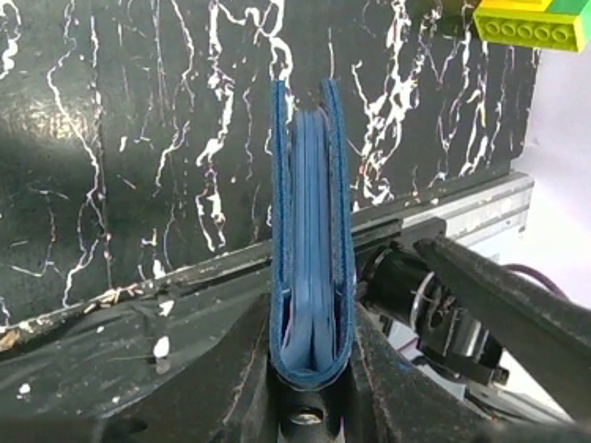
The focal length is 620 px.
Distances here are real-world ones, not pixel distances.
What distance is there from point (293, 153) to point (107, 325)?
289mm

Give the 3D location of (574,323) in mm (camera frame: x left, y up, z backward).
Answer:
(-63, -23, -136)

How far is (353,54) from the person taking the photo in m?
0.46

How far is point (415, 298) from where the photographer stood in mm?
502

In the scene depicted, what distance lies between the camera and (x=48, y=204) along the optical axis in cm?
33.1

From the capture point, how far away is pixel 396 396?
0.277 ft

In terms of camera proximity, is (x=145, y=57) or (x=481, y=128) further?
(x=481, y=128)

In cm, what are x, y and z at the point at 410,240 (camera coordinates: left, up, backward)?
(-11.0, -1.8, -58.3)

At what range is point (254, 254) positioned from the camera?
1.489 feet

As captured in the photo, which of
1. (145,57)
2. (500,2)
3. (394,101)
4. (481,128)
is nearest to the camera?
(145,57)

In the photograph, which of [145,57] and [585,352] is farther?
[145,57]

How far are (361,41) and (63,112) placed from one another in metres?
0.23

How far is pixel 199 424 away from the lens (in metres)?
0.07

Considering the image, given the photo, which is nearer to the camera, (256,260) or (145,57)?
(145,57)

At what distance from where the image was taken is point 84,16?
31.5 cm

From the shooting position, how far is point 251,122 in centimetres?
41.2

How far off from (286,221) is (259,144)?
12.17 inches

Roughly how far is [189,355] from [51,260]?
0.14 metres

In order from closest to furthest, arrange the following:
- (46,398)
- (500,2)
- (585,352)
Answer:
(585,352) < (46,398) < (500,2)

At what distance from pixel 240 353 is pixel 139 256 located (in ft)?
0.96

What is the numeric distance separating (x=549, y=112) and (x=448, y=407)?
0.69 metres

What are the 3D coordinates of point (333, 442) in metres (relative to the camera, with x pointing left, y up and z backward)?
(-0.008, -0.044, -0.122)

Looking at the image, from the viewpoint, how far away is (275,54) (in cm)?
40.9
